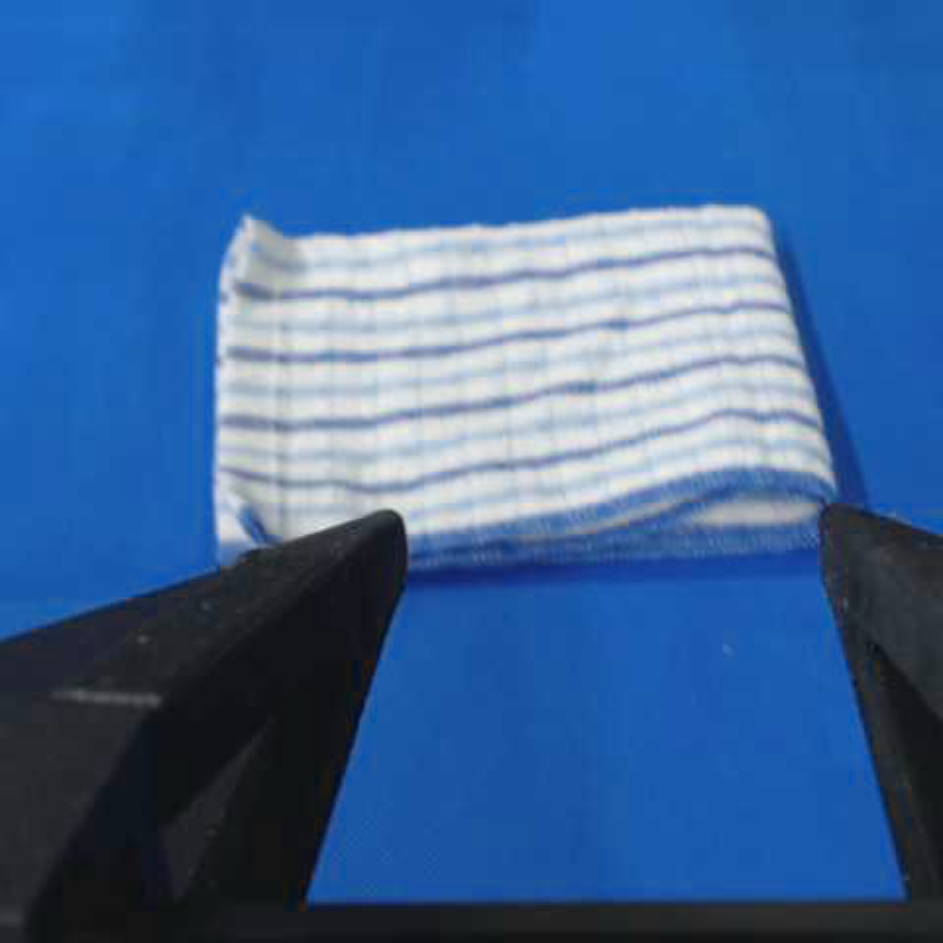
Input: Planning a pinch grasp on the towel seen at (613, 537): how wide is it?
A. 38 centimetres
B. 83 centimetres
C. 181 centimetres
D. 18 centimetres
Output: D. 18 centimetres
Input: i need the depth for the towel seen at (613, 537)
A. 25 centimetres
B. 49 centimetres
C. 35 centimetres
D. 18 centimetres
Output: C. 35 centimetres
